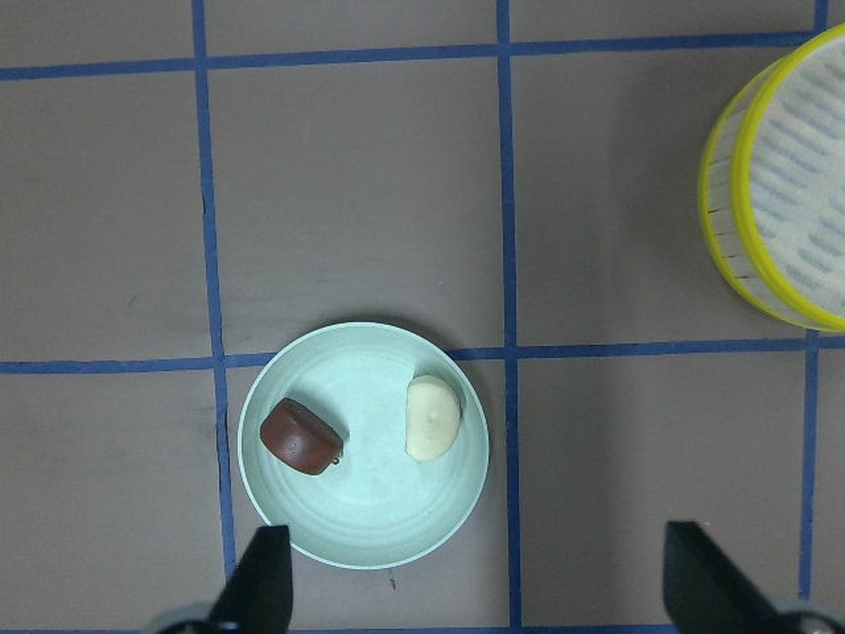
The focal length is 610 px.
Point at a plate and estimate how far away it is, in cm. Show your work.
Pixel: (370, 522)
Edges: (238, 446), (489, 446)
Span in pixels = 489 − 238 = 251 px
True span ≈ 20.1 cm
Depth = focal length × true span / span in pixels = 610 × 20.1 / 251 = 48.8 cm
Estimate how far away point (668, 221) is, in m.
0.49
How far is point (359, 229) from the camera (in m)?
0.50
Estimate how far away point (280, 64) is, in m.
0.49
